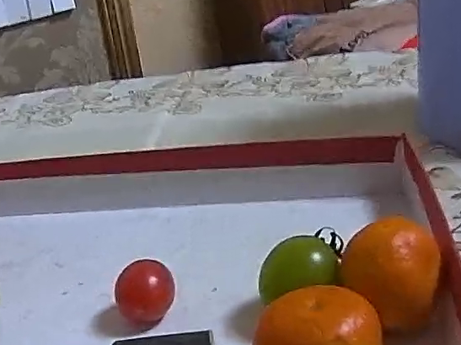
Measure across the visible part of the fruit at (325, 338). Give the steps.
Physical size ≈ 4.3 cm
Opposite edges: (253, 342), (382, 335)
Size in the image = √((382 - 253)² + (342 - 335)²) = 129 px
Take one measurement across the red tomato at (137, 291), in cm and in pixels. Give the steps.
Physical size ≈ 2.5 cm
Opposite edges: (114, 291), (174, 291)
Size in the image = 174 - 114 = 60 px
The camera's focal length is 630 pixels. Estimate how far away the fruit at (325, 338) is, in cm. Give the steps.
Depth = focal length · physical size / size in the image = 630 · 4.3 / 129 = 21.0 cm
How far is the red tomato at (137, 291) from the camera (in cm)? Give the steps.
Depth = focal length · physical size / size in the image = 630 · 2.5 / 60 = 26.2 cm
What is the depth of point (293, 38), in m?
1.132
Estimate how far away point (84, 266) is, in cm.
31.7
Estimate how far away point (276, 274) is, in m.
0.239
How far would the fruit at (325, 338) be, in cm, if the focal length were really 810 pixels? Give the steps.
Depth = focal length · physical size / size in the image = 810 · 4.3 / 129 = 27.0 cm
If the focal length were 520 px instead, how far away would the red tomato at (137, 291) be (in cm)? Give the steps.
Depth = focal length · physical size / size in the image = 520 · 2.5 / 60 = 21.7 cm
